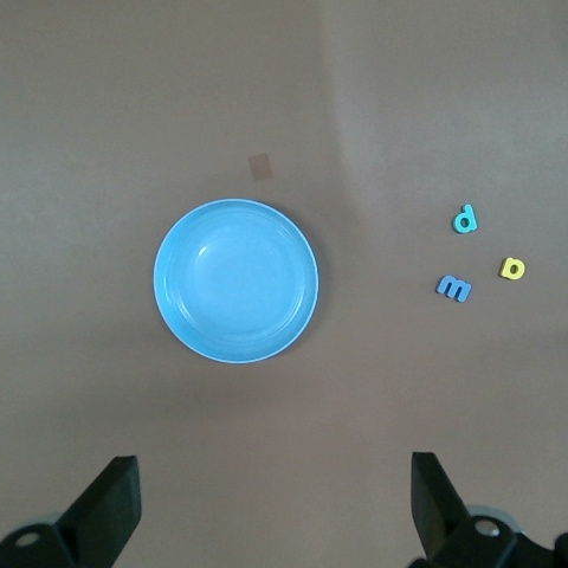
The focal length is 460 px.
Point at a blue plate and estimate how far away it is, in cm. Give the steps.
Location: (236, 275)
Opposite edges: (154, 281), (317, 281)
Size in the image = 317 - 154 = 163 px
Real size ~ 19.7 cm
Distance from the camera = focal length * real size / size in the image = 460 * 19.7 / 163 = 55.6 cm
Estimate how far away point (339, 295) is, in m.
0.570
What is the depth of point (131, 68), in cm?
54.2
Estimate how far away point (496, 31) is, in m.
0.523
